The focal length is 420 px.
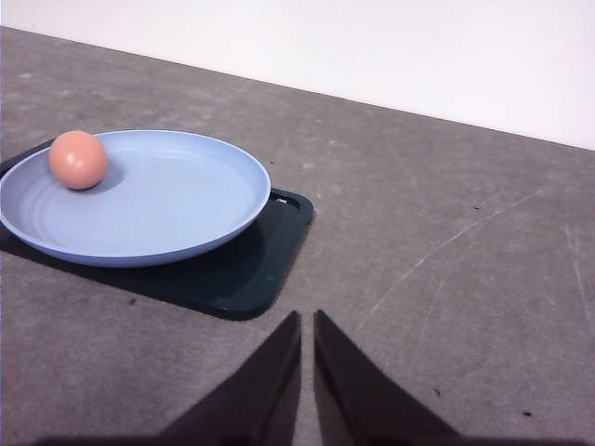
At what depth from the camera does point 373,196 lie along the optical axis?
442 mm

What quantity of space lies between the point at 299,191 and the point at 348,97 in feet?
1.16

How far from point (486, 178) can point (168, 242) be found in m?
0.40

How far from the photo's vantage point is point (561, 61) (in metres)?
0.63

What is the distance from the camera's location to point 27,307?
0.25 metres

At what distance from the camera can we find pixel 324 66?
70.1cm

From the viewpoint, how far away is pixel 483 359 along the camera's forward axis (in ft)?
0.91

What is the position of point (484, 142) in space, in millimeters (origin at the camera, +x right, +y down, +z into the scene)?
(271, -120, 640)

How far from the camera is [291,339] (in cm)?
10.2

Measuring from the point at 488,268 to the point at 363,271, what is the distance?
116mm

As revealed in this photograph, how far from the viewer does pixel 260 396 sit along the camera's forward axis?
0.251ft

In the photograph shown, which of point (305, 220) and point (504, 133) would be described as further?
point (504, 133)

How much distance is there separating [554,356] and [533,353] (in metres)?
0.01

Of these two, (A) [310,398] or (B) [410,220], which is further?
(B) [410,220]

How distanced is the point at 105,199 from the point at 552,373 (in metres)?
0.35

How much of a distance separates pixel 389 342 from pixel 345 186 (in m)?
0.21

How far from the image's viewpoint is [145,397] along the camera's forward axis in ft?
0.72

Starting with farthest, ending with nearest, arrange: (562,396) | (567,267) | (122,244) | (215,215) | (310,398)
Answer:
(567,267), (215,215), (122,244), (562,396), (310,398)

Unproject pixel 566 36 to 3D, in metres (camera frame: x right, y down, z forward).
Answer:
(0.378, -0.268, 0.609)

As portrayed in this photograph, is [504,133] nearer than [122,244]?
No

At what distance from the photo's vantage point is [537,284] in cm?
35.6

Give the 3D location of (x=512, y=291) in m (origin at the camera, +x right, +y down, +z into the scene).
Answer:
(0.168, 0.056, 0.343)

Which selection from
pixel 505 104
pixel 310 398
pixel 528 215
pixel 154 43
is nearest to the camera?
pixel 310 398
